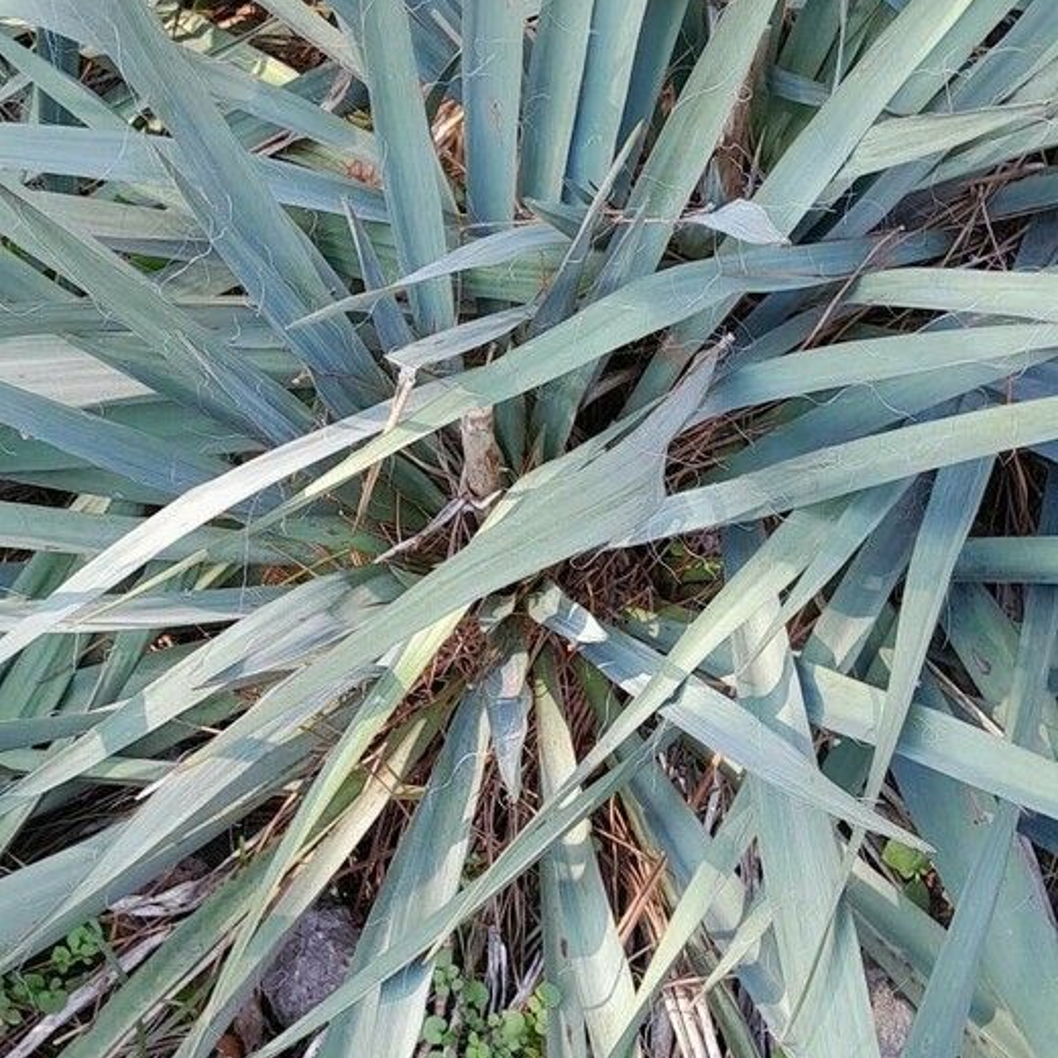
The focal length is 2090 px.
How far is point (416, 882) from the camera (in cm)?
100.9
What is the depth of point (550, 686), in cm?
105.9
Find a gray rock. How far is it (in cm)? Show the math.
Location: (310, 963)
Endpoints: (275, 1018), (344, 908)
Apparent span = sqrt((344 - 275)**2 + (1018 - 908)**2) = 130 px
Physical span ~ 7.0 cm
Depth = focal length * physical span / apparent span = 2090 * 7.0 / 130 = 112.5 cm
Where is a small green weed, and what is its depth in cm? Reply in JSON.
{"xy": [43, 981], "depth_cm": 111.1}
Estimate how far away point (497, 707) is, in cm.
101.5
